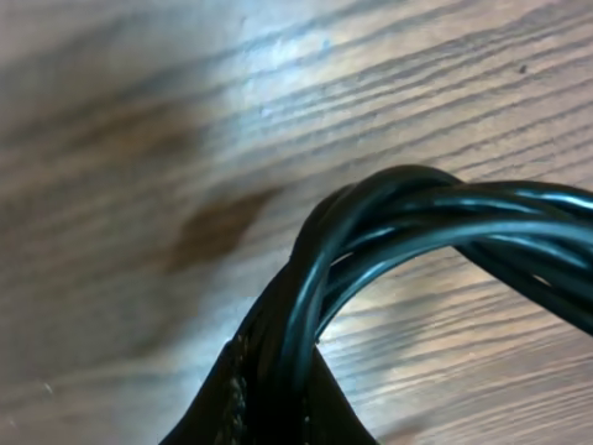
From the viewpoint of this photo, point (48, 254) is 136 millimeters away.
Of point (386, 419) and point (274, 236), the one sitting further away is point (386, 419).
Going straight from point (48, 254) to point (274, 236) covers 81 millimeters.
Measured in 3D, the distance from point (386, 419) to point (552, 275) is 139 millimeters.
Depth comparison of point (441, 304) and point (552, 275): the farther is point (441, 304).
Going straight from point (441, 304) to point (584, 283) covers 103 millimeters.
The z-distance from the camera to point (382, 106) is 153 millimeters.
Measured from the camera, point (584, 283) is 85 millimeters away.
